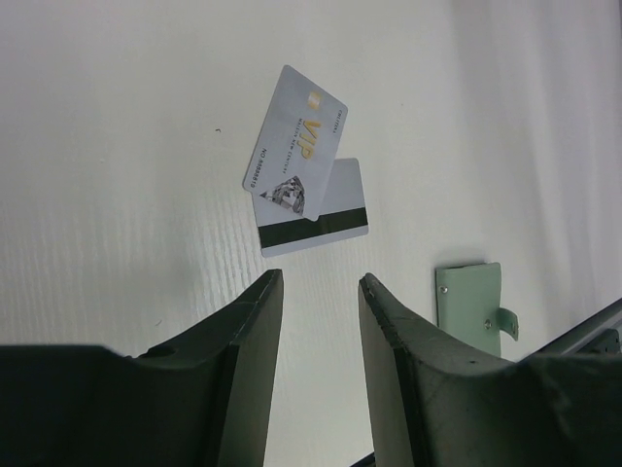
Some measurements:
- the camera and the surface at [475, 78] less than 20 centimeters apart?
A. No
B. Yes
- A.
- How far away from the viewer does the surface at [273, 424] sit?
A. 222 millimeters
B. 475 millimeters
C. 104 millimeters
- A.
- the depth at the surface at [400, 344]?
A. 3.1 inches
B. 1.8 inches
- A.
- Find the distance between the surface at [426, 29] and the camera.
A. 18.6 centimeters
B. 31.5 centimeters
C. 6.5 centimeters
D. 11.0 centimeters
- B.
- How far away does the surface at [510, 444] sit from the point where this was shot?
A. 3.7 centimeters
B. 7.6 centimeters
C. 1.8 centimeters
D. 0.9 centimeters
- A.
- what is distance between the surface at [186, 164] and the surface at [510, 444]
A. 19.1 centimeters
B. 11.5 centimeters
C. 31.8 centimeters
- A.
